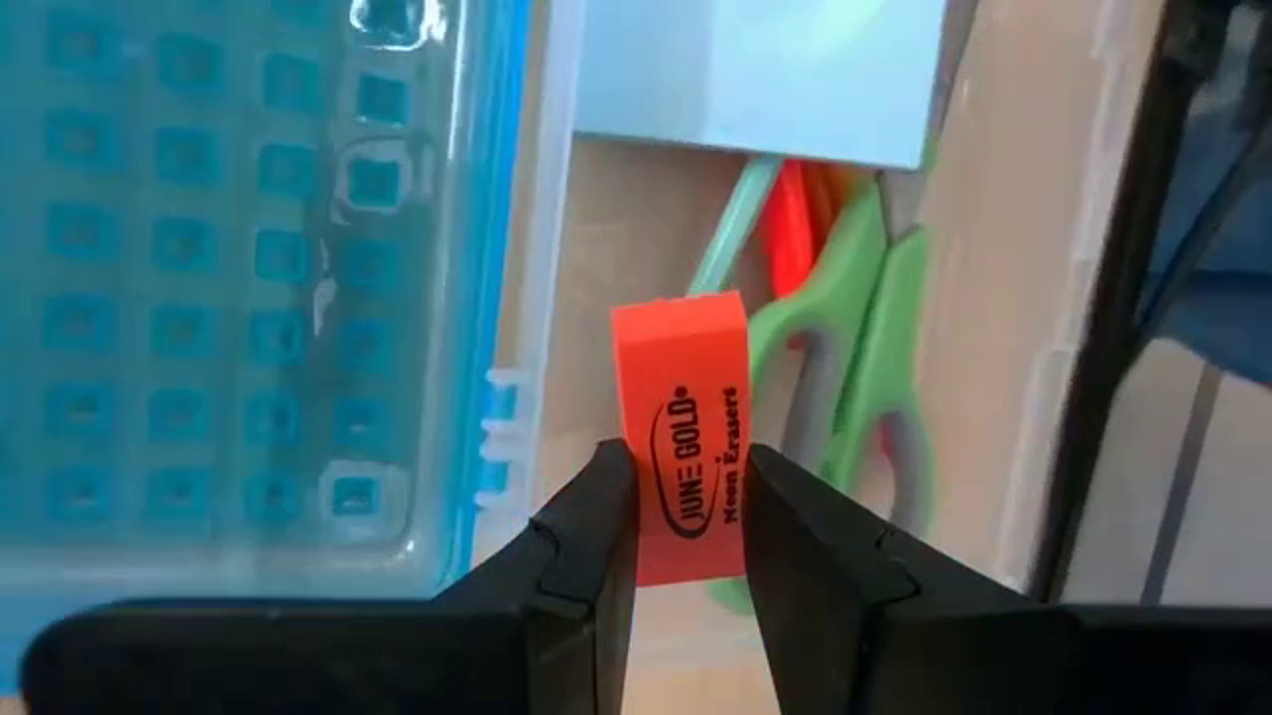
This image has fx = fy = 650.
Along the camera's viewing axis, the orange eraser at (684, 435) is 4 inches out.
